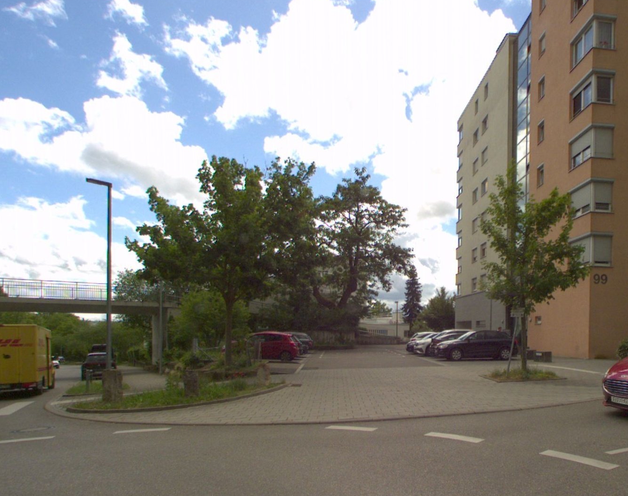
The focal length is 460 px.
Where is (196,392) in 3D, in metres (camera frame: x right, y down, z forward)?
(-2.98, 3.74, 12.19)

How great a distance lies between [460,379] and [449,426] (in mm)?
6707

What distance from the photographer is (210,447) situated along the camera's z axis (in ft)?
22.9

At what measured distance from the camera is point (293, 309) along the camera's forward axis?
144 feet

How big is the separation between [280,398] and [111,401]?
14.5 ft

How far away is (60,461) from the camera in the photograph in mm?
6871

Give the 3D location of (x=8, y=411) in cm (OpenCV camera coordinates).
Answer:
(-843, 463, 1408)

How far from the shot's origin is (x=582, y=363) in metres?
17.5

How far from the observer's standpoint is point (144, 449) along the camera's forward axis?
7303mm

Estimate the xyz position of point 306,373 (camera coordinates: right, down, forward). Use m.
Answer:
(-0.26, 4.76, 17.50)

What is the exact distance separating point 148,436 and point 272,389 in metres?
5.13

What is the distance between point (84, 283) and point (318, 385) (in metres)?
27.6

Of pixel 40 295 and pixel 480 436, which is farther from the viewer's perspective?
pixel 40 295

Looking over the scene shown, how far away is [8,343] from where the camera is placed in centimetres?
1800

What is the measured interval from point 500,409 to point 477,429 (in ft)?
5.94

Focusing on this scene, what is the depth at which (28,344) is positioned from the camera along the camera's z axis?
18212mm

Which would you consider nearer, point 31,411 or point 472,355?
point 31,411

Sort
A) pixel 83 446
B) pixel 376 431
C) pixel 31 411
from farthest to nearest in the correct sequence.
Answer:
pixel 31 411 → pixel 83 446 → pixel 376 431

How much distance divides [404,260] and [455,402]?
35377 millimetres

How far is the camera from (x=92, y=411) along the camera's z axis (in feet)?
39.5

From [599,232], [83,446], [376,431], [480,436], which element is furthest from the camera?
[599,232]

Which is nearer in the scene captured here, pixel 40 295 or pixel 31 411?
pixel 31 411

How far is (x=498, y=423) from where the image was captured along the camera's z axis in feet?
23.2
